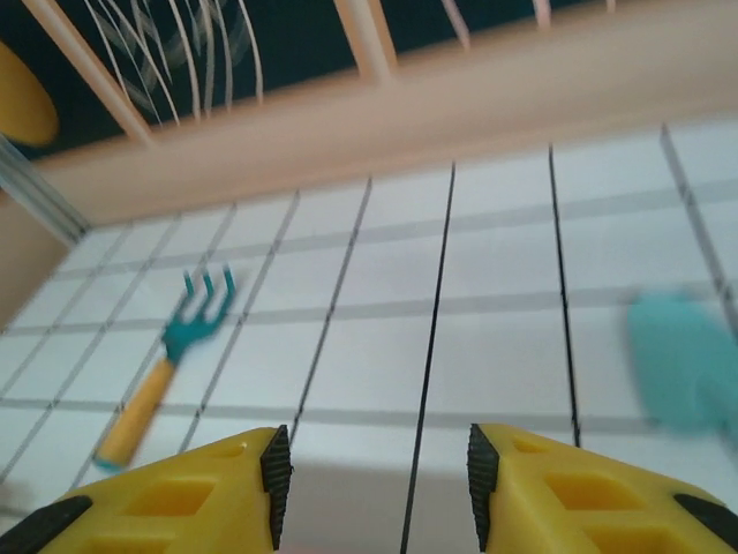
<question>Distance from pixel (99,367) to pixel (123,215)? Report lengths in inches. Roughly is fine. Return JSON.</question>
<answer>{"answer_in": 13}</answer>
